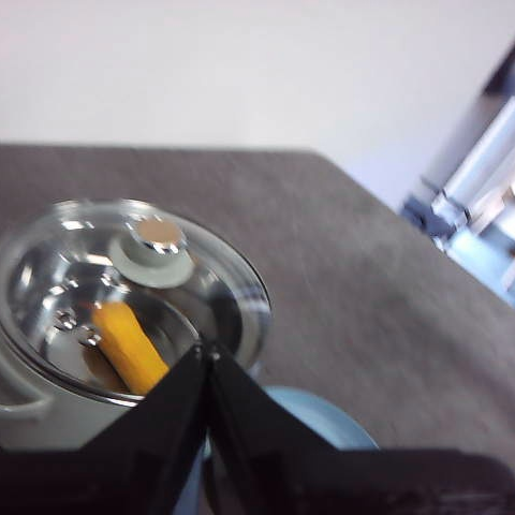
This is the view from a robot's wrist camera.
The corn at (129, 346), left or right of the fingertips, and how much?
left by 6.9 cm
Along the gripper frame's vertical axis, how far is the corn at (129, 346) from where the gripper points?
down by 15.3 cm
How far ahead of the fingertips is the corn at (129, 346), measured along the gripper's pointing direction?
about 26.3 cm
